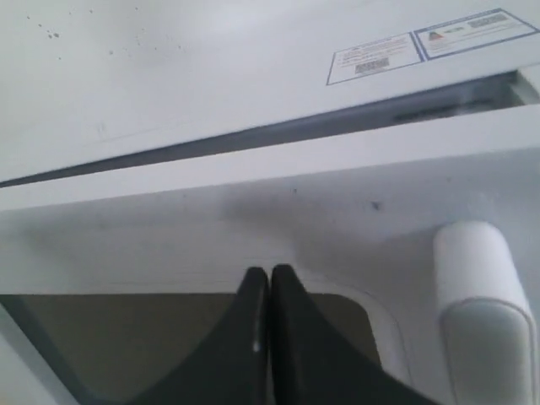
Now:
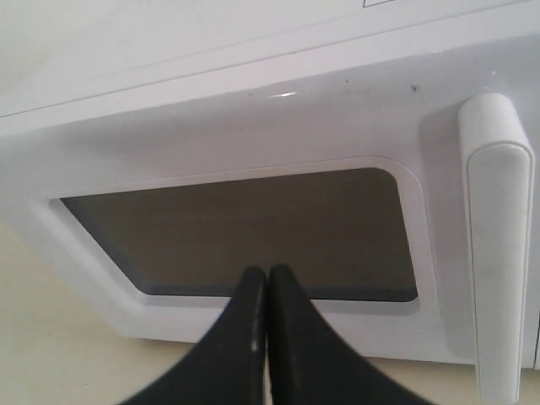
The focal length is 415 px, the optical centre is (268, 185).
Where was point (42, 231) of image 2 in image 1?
out of view
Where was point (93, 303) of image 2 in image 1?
out of view
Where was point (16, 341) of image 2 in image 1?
out of view
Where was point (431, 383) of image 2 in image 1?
out of view
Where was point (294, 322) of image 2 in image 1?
on the gripper
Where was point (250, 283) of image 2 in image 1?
on the gripper
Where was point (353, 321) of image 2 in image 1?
out of view
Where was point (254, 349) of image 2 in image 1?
on the gripper
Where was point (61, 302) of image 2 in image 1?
out of view
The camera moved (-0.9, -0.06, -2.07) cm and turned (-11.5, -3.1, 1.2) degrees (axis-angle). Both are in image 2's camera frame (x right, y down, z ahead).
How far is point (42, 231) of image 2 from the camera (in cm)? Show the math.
Same point in image 1: out of view, so can't triangulate
Estimated depth ≈ 30.1 cm
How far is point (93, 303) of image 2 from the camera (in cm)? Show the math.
Same point in image 1: out of view, so can't triangulate
Estimated depth ≈ 36.8 cm
